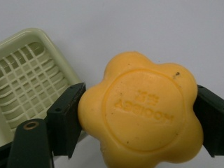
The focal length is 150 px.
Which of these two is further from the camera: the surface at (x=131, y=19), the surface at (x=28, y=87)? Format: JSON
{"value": "surface at (x=131, y=19)"}
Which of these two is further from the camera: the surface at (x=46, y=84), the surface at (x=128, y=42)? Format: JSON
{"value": "surface at (x=128, y=42)"}
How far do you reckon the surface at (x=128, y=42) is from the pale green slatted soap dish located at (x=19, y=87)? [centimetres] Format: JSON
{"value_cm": 13.2}
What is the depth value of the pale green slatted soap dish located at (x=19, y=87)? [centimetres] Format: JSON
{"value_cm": 16.0}
